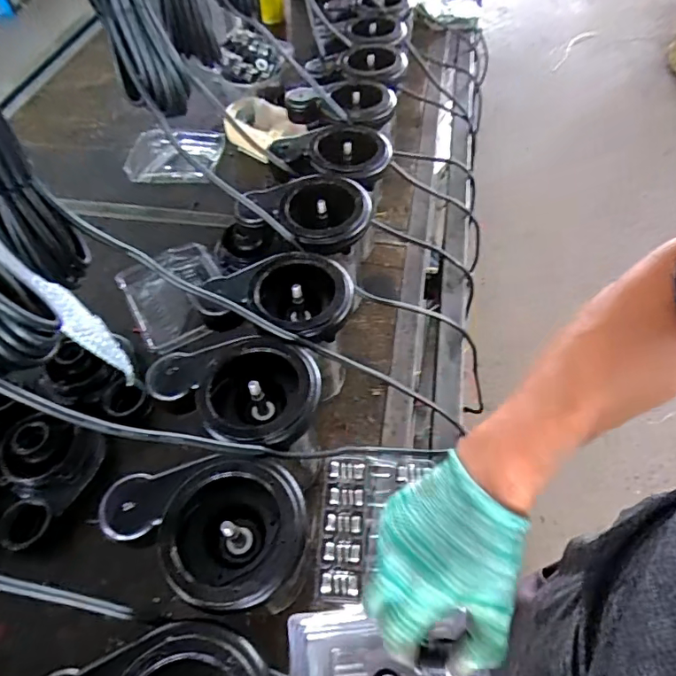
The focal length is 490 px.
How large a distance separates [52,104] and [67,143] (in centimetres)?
9.1

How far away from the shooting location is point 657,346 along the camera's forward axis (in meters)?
0.366

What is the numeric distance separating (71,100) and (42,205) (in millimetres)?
866

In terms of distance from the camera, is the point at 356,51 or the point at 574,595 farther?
the point at 356,51

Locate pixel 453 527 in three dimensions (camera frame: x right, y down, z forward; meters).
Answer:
(0.076, 0.124, 0.324)

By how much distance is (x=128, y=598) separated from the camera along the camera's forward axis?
1.761 feet

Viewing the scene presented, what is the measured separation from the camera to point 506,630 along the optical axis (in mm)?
320

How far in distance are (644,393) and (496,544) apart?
16.3cm

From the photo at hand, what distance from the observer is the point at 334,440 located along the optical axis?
2.062ft

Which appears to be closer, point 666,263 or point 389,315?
point 666,263

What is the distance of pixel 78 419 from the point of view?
12.92 inches

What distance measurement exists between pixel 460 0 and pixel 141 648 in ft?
4.883

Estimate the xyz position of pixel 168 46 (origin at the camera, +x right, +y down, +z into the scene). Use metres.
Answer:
(-0.158, -0.272, 0.463)

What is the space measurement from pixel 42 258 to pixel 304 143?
0.407 metres

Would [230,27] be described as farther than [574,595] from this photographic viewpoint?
Yes

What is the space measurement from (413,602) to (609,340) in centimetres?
23.5

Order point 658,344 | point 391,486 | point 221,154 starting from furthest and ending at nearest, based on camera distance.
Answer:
1. point 221,154
2. point 391,486
3. point 658,344

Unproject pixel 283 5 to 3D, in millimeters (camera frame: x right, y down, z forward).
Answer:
(-144, -870, 1300)

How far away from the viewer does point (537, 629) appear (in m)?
0.431

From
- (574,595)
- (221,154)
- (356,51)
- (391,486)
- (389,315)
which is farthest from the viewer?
(221,154)

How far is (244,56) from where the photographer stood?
991 mm

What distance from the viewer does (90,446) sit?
1.949ft

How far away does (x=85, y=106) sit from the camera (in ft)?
3.449
